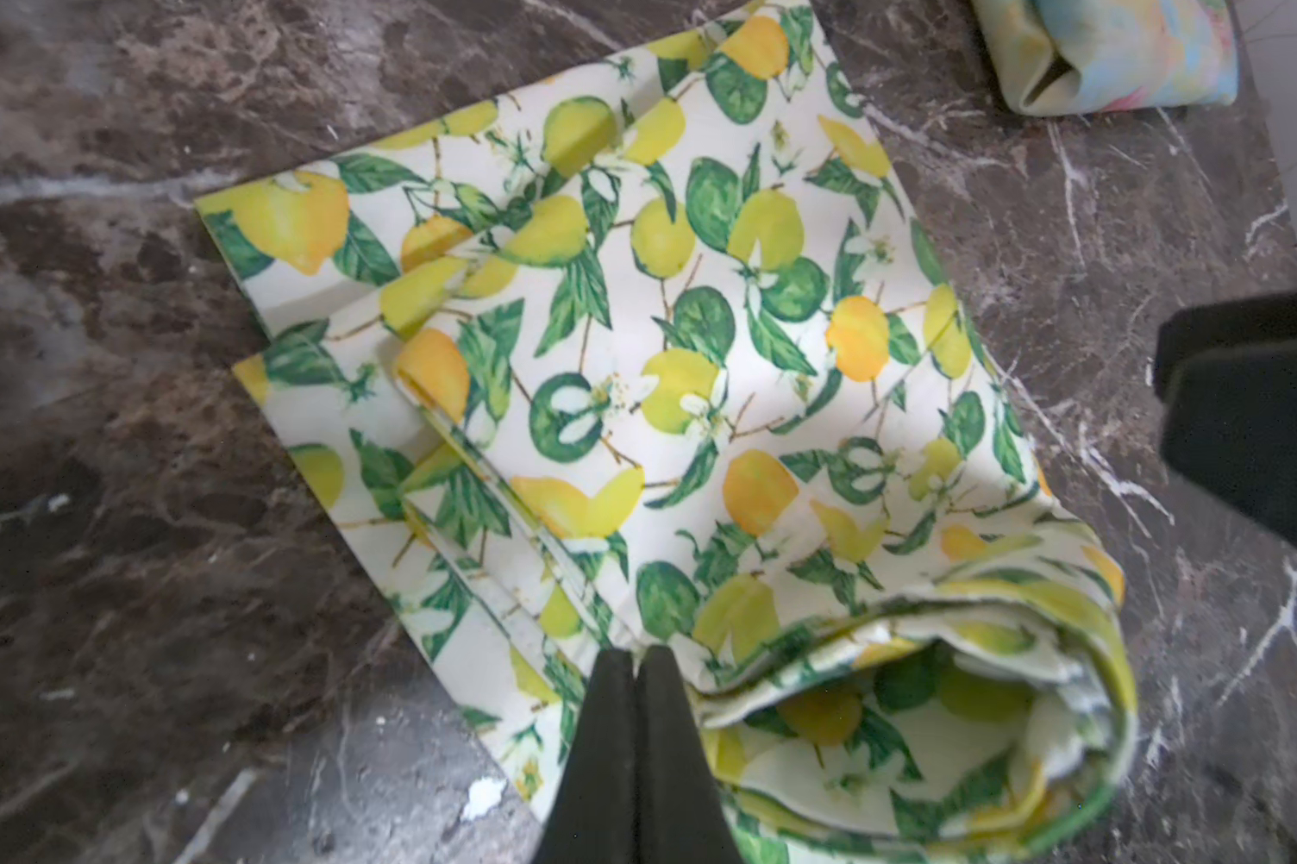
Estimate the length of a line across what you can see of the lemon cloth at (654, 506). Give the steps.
Actual size: about 18.3 cm
Endpoints: (413, 638), (976, 331)
Size in pixels = sqrt((976 - 413)^2 + (638 - 331)^2) = 641 px
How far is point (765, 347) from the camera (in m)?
0.16
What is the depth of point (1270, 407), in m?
0.07
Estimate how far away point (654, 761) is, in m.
0.07
